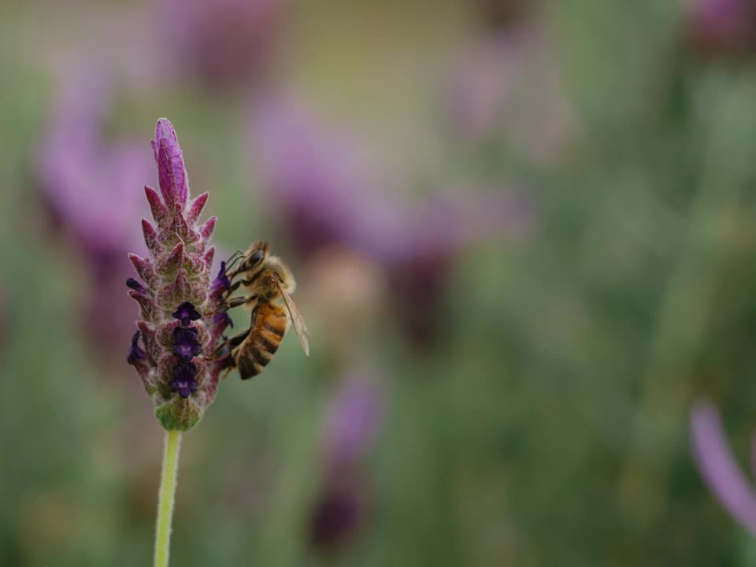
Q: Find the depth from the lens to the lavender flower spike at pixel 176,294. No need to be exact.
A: 0.15 m.
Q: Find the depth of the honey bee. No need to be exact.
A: 0.18 m.
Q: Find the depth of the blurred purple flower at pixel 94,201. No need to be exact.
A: 0.26 m.
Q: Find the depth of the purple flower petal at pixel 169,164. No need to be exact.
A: 0.14 m.
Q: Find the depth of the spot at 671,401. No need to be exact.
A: 0.29 m.
